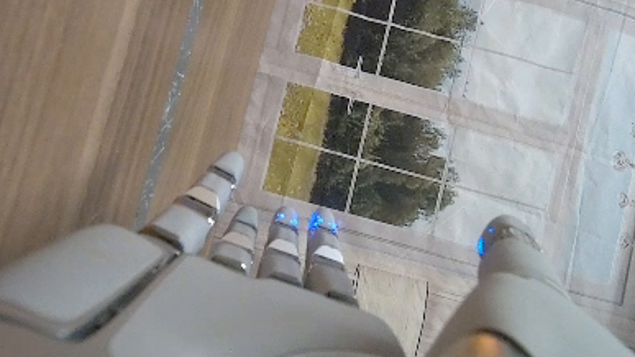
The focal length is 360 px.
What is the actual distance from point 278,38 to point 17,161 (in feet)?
1.46

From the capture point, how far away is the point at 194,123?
331 millimetres

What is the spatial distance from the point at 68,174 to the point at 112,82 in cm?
5.0

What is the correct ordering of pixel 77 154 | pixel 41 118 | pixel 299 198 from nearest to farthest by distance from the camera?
pixel 41 118
pixel 77 154
pixel 299 198

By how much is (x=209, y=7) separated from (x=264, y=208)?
28.2cm

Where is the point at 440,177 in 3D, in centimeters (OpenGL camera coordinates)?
(18.3, 0.0, -53.8)

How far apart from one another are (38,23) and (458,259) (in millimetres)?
529

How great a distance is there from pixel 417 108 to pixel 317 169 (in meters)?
0.17

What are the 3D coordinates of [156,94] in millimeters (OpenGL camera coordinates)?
(-106, 51, -243)

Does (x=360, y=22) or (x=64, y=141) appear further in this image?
(x=360, y=22)

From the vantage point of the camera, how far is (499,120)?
54.5 cm

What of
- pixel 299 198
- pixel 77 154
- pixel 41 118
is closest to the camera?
pixel 41 118

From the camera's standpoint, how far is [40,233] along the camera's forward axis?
16.3 cm

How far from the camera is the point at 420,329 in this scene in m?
0.52

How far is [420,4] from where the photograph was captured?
55.4cm

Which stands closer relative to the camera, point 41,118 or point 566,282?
point 41,118

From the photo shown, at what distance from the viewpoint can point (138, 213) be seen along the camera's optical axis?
0.850 feet

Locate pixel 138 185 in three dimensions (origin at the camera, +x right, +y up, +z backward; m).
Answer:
(-0.121, -0.005, -0.249)

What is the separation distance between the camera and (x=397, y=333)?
1.714 ft

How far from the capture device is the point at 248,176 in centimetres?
52.7

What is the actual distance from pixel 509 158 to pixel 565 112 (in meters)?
0.11

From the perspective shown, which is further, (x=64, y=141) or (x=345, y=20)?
(x=345, y=20)

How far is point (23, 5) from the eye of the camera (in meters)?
0.13
